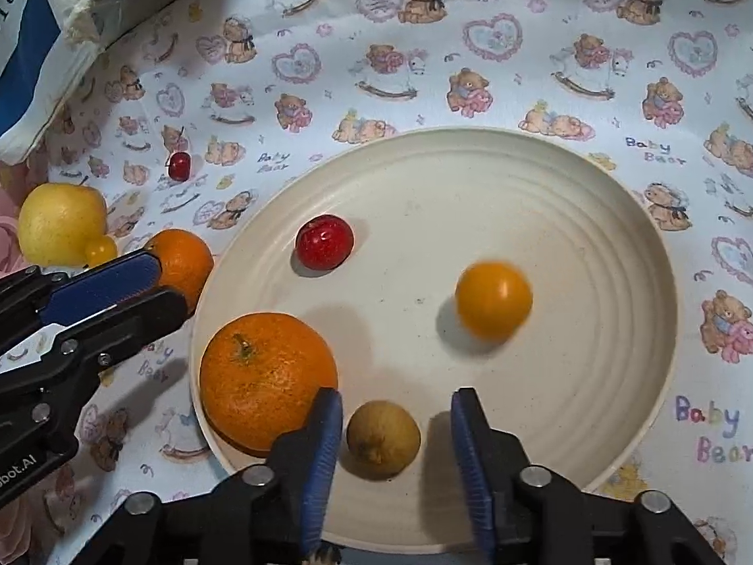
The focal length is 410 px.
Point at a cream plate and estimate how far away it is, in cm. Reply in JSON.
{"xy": [525, 144], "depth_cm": 18.3}
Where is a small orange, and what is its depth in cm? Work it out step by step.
Pixel: (493, 299)
Opposite edges: (461, 272), (521, 325)
Apparent size = sqrt((521 - 461)^2 + (325 - 272)^2) = 80 px
Actual size: about 2.7 cm
Distance = focal length * actual size / apparent size = 410 * 2.7 / 80 = 13.8 cm
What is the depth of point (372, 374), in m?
0.151
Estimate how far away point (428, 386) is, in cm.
14.3
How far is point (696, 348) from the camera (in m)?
0.125
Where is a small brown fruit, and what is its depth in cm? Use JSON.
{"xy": [384, 438], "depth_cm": 11.5}
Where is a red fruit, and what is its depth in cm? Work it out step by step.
Pixel: (325, 240)
Opposite edges: (304, 267), (343, 219)
Apparent size = sqrt((343 - 304)^2 + (267 - 219)^2) = 62 px
Actual size: about 2.9 cm
Distance = focal length * actual size / apparent size = 410 * 2.9 / 62 = 19.2 cm
